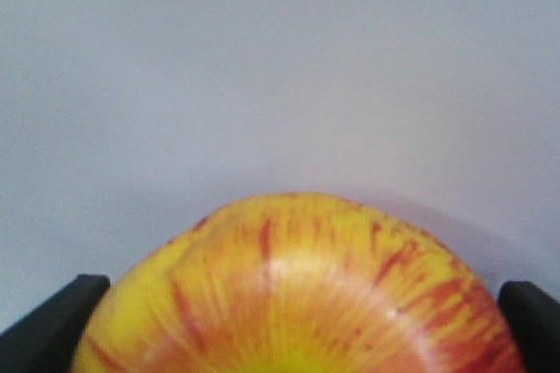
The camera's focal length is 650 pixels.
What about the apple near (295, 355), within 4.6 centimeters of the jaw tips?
yes
